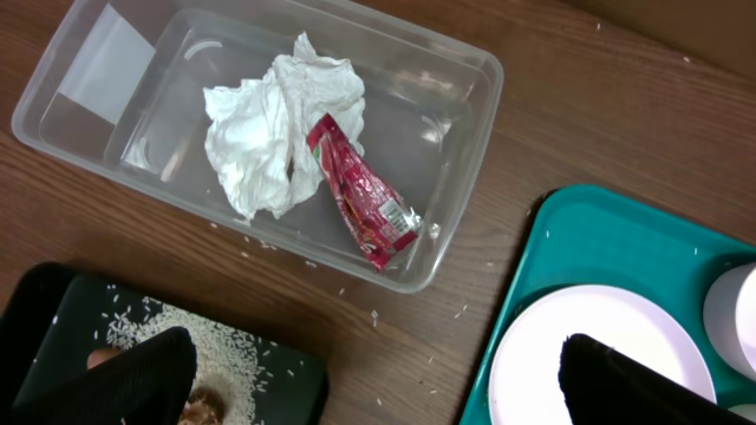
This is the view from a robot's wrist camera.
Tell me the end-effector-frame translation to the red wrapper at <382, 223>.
right: 0.2 cm, down: 8.7 cm and forward: 23.4 cm
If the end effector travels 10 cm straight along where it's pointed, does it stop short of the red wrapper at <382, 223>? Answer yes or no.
yes
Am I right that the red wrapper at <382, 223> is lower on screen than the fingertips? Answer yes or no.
no
